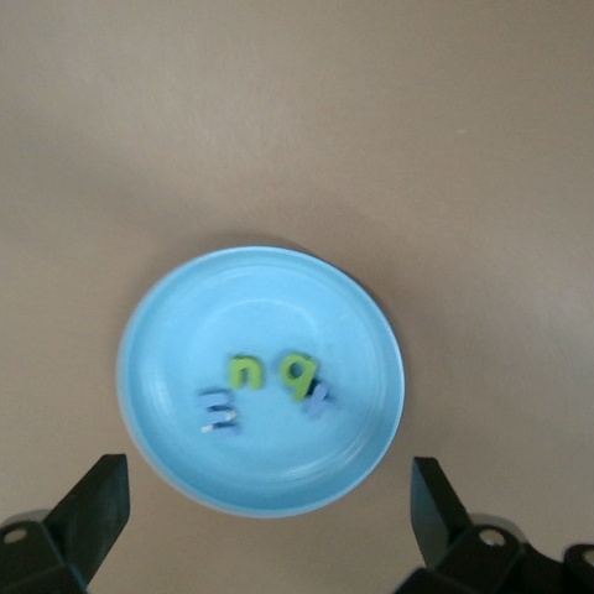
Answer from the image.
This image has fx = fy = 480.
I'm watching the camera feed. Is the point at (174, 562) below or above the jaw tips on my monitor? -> In the image, the point at (174, 562) is below the jaw tips.
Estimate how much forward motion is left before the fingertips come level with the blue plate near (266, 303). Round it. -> In the pointing direction, the distance still to close between the jaws and the blue plate near (266, 303) is 18 centimeters.
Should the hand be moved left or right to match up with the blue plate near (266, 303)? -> To center on the blue plate near (266, 303), the arm must translate left.
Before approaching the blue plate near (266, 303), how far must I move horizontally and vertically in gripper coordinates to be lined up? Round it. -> The in-plane displacement from the gripper axis to the blue plate near (266, 303) amounts to 1 centimeter to the left and 5 centimeters up.
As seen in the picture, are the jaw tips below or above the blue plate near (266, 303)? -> The jaw tips appear below the blue plate near (266, 303) in the picture.
